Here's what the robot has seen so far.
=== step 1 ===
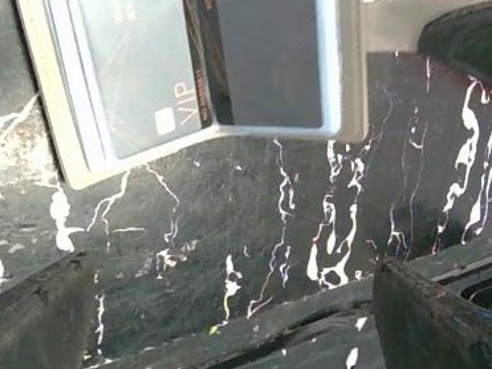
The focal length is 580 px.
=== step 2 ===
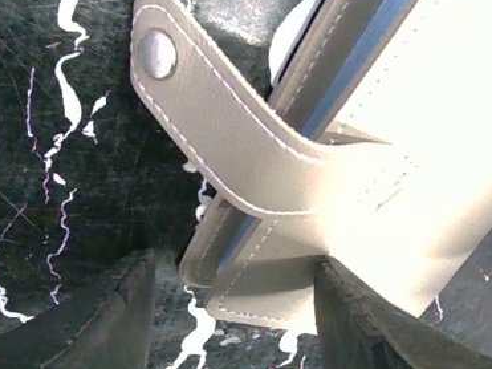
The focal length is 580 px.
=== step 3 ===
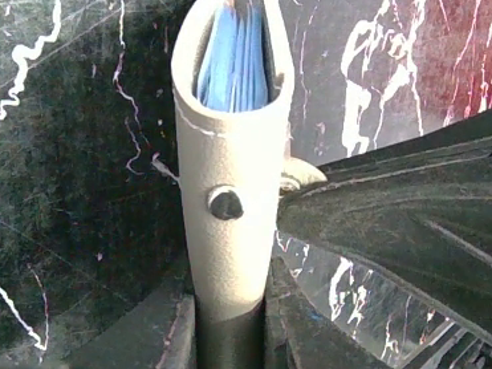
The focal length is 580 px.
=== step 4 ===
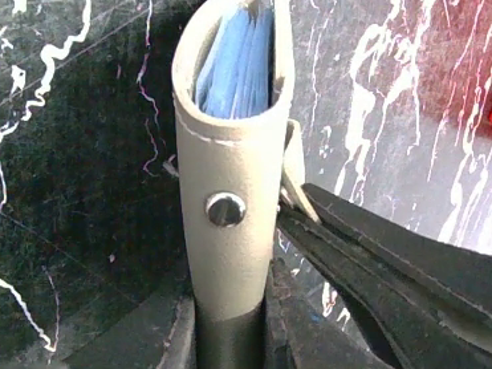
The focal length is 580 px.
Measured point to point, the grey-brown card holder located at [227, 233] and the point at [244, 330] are 2.6 cm apart.
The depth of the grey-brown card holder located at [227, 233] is 9.5 cm.
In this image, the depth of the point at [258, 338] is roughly 11.7 cm.
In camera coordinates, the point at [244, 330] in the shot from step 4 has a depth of 11.2 cm.
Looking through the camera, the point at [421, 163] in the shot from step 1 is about 40.8 cm away.
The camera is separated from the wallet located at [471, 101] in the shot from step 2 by 12.4 cm.
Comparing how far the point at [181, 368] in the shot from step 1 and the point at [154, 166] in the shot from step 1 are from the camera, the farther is the point at [181, 368] in the shot from step 1.
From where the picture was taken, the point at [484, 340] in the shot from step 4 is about 11.7 cm away.
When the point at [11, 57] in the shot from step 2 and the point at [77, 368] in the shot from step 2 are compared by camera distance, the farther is the point at [11, 57] in the shot from step 2.
